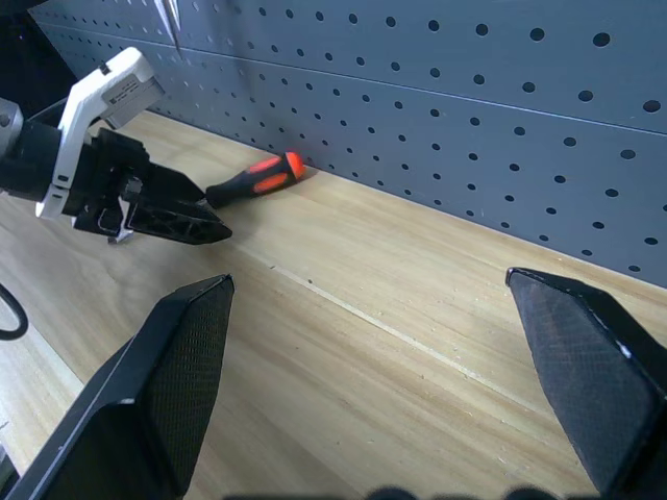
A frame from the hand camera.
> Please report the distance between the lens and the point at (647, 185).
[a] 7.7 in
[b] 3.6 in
a
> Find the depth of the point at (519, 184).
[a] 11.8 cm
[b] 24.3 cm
b
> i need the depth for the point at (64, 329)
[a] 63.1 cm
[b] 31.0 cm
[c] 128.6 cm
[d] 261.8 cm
b
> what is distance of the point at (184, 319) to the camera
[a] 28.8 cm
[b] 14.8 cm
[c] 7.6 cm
c
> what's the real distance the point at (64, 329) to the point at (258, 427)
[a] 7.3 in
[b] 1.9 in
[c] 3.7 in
a
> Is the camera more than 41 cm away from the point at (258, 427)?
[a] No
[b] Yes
a
